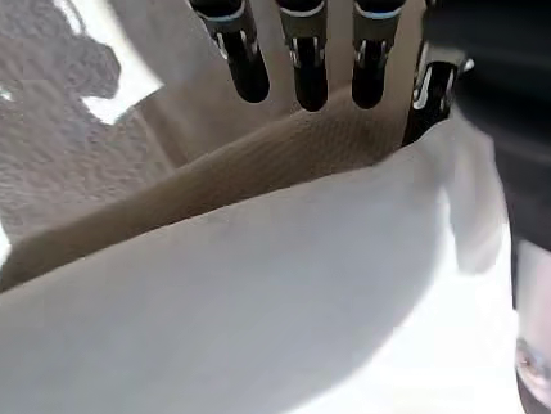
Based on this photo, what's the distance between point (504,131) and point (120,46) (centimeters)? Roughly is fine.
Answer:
Roughly 31cm in a straight line.
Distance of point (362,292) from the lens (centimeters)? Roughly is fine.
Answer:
Close to 10cm.
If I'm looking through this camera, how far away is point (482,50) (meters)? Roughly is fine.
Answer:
I'd say 0.06m.
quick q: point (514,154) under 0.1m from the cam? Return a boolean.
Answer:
True
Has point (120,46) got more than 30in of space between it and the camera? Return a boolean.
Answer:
False
